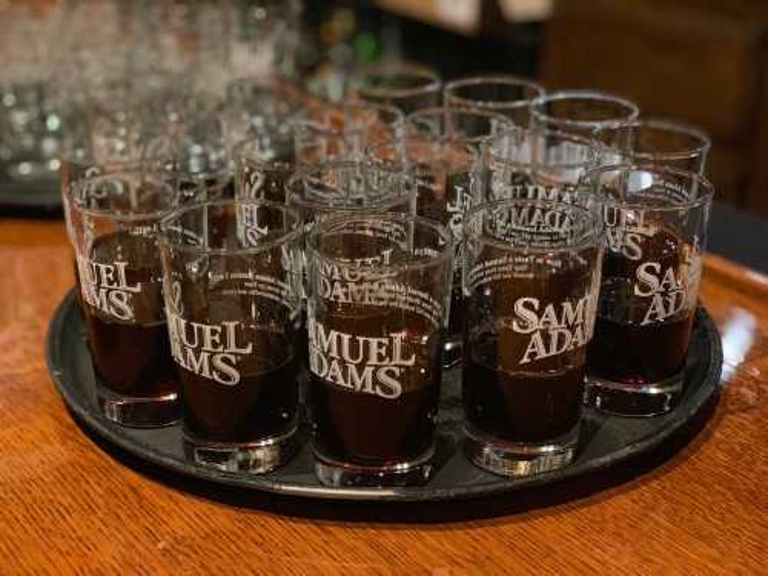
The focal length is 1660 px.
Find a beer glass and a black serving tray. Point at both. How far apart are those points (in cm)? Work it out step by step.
Beer glass: pixel (527, 332), depth ≈ 74.5 cm
Black serving tray: pixel (452, 458), depth ≈ 77.8 cm
Difference across the image ≈ 6.8 cm
Depth difference = 77.8 − 74.5 = 3.3 cm
Distance = √(difference across the image² + depth difference²) = √(6.8² + 3.3²) = 7.6 cm
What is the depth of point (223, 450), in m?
0.765
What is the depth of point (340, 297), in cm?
73.2
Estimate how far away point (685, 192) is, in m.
0.822
